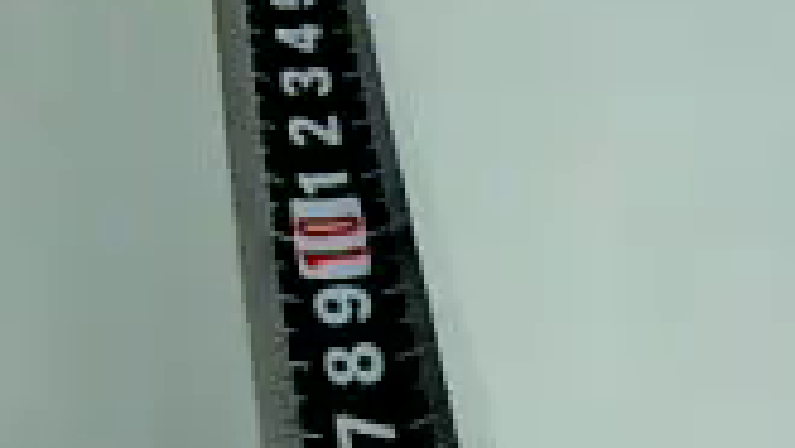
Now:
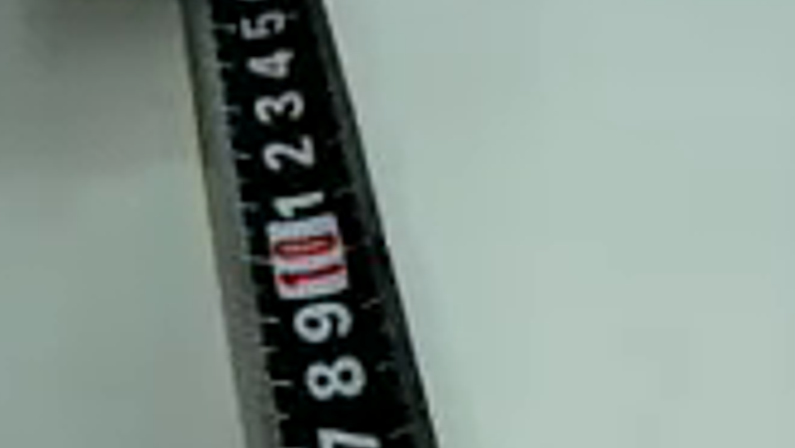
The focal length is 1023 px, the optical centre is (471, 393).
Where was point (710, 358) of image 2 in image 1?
[658, 104]
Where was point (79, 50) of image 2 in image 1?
out of view
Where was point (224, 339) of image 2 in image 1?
[221, 77]
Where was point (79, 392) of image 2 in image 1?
[86, 120]
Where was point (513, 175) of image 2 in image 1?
out of view
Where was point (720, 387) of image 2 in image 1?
[666, 127]
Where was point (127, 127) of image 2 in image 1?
out of view
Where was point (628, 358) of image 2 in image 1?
[583, 100]
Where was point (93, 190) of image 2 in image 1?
out of view
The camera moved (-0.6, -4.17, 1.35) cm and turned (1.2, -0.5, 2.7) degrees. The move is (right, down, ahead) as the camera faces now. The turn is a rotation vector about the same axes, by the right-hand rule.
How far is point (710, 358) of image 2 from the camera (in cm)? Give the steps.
Same point in image 1: (658, 104)
Lens distortion: too large to triangulate
Estimated depth ≈ 15.5 cm
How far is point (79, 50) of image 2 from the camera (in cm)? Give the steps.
Same point in image 1: out of view, so can't triangulate
Estimated depth ≈ 18.3 cm
